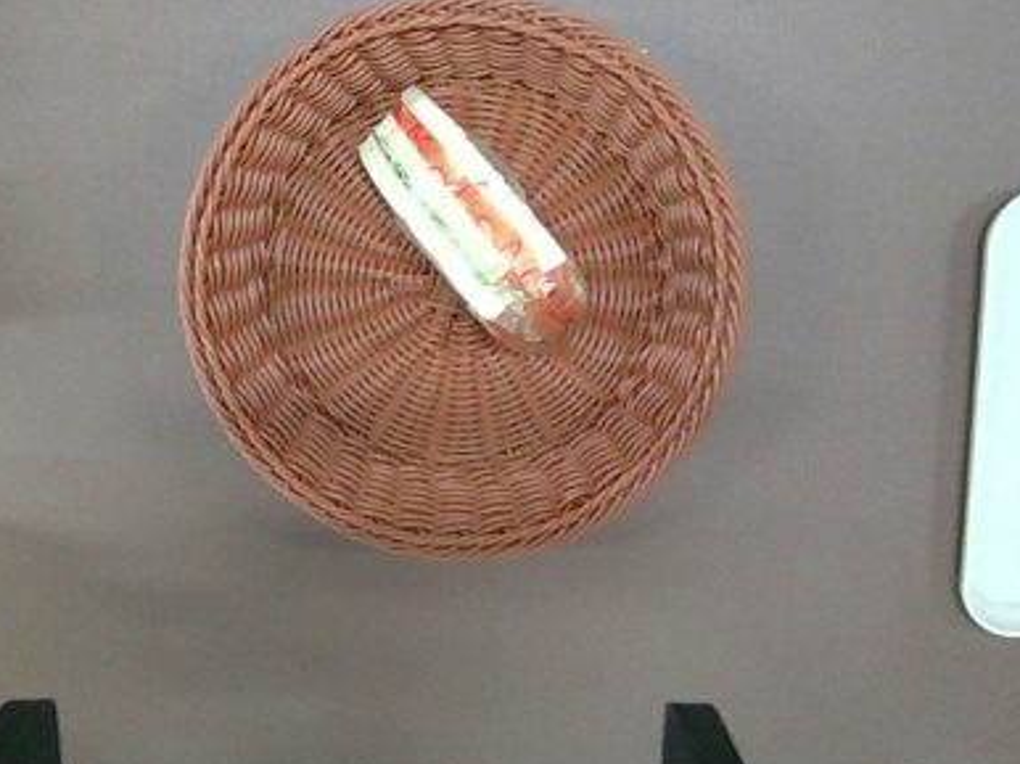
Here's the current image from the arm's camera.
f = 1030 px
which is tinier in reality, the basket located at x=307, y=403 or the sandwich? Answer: the sandwich
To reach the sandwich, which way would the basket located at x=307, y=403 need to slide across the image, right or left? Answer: right
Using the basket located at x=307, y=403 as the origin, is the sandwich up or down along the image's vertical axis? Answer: up
